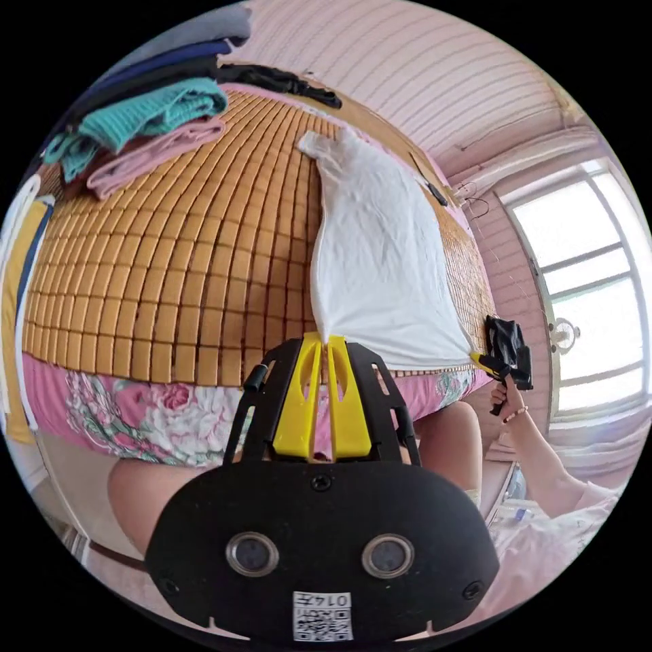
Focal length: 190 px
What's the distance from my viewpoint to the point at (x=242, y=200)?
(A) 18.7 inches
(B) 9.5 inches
(B) 9.5 inches
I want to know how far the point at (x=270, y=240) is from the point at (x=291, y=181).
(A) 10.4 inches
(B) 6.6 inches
(B) 6.6 inches
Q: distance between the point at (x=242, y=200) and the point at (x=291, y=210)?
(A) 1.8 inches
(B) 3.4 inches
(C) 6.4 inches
(B) 3.4 inches
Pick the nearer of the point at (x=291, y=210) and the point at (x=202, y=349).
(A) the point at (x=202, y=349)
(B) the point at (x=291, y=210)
(A) the point at (x=202, y=349)
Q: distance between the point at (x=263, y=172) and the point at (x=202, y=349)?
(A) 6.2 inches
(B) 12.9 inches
(B) 12.9 inches
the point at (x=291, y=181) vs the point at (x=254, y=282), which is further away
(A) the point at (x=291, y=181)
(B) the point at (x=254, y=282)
(A) the point at (x=291, y=181)
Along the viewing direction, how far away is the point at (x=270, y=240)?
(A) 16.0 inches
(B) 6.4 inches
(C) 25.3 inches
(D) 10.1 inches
(D) 10.1 inches
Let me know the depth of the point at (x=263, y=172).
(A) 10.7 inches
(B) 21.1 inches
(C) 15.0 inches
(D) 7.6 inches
(A) 10.7 inches
